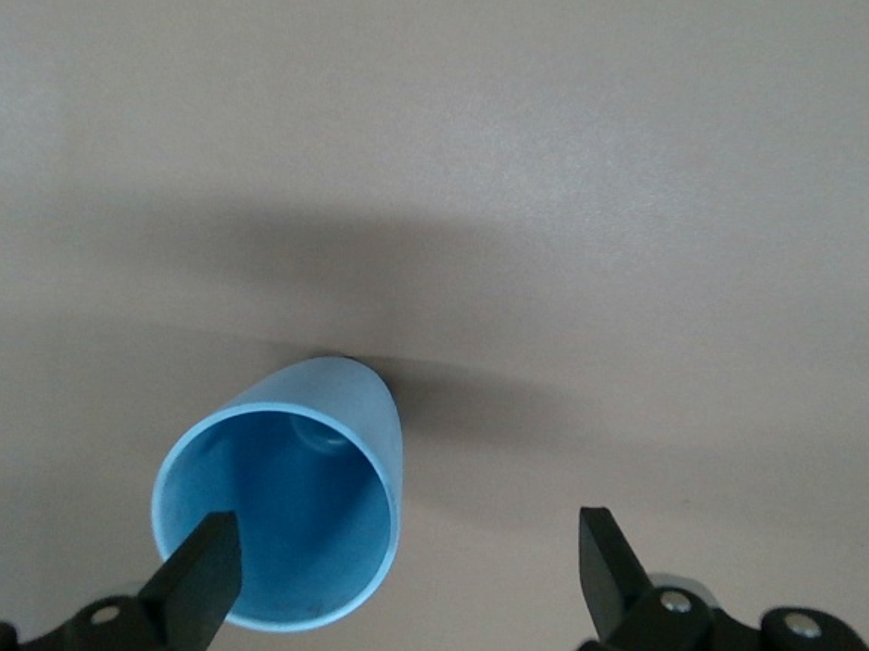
Prompt: How far ahead along the tool axis is the cup at pixel <283, 510> from the TCP? Round it.
Response: About 7 centimetres.

Prompt: Sideways distance, fingertips to the cup at pixel <283, 510>? Round it.
Response: 6 centimetres to the left.

